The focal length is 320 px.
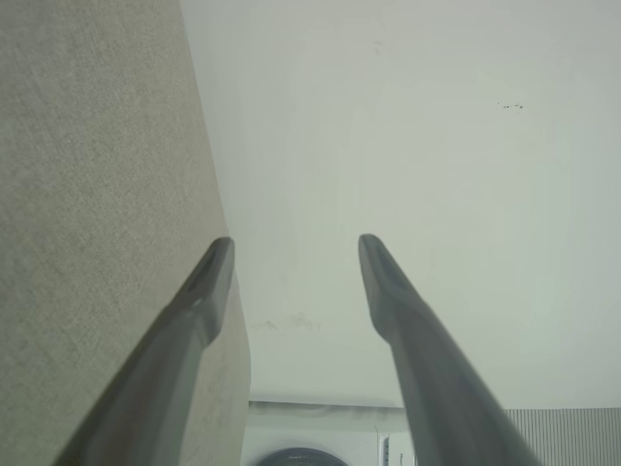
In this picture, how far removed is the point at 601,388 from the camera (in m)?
0.970

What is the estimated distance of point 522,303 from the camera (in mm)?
870

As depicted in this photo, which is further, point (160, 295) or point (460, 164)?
point (460, 164)

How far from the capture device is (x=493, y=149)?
609 millimetres

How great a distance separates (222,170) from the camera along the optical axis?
2.125ft

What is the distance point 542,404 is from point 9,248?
4.526 feet

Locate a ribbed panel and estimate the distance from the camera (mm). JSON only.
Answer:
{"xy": [596, 437], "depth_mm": 1053}

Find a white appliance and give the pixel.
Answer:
[318, 430]

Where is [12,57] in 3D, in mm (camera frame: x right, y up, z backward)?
(-129, 76, -127)

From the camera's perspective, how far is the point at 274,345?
1.021m

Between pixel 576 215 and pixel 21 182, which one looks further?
pixel 576 215

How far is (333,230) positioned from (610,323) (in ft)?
2.658

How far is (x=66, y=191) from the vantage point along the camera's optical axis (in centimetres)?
16.0

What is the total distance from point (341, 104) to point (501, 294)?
67.8 centimetres

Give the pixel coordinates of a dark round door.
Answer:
(299, 456)

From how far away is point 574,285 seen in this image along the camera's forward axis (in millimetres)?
825

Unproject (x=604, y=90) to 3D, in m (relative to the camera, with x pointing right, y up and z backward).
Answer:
(0.527, 0.255, -0.532)

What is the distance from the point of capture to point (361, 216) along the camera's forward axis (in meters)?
0.712

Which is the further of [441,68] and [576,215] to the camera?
[576,215]

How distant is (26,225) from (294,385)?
1173mm
